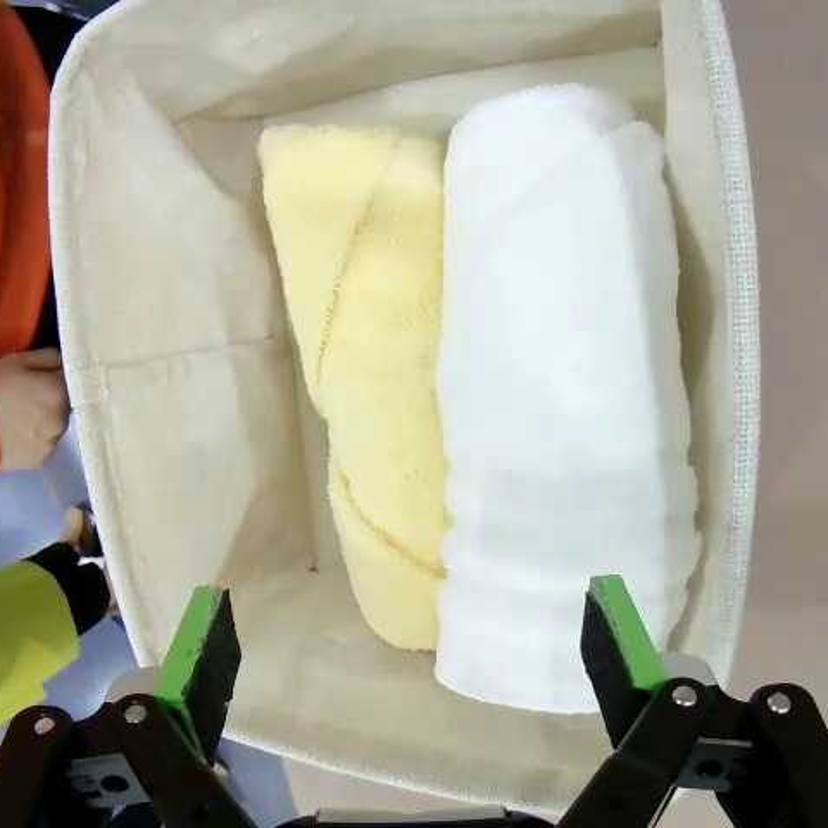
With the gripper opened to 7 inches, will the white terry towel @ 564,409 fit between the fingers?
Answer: yes
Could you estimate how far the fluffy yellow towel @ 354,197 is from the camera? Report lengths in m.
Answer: around 0.227 metres
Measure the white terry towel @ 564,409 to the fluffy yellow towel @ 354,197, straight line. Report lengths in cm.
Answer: around 11.4 centimetres
